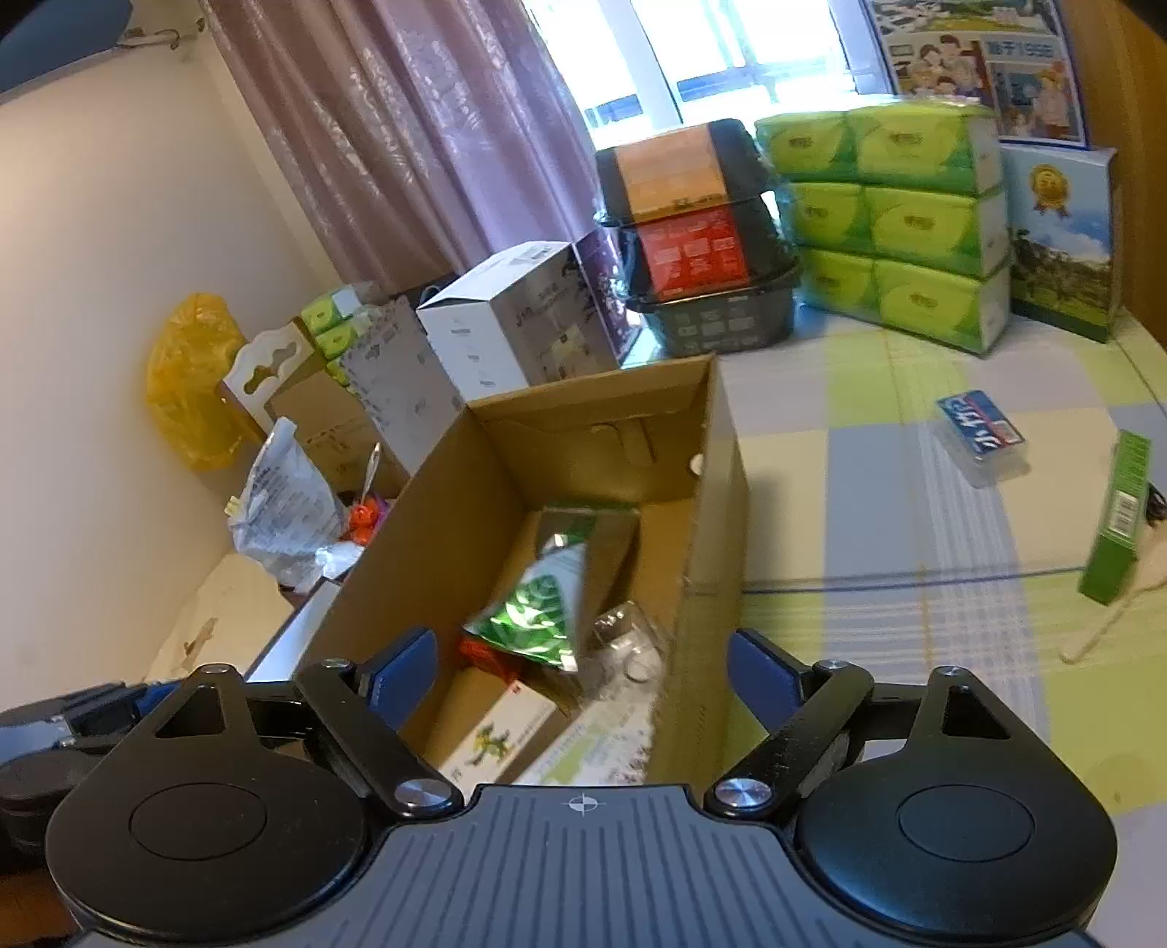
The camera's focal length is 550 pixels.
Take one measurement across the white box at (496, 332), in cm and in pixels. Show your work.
Actual size ~ 18.1 cm
Edge pixels: (437, 355), (590, 297)
Size in pixels = sqrt((590 - 437)**2 + (355 - 297)**2) = 164 px
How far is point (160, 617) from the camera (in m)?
1.185
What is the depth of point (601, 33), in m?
1.138
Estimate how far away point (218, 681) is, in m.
0.073
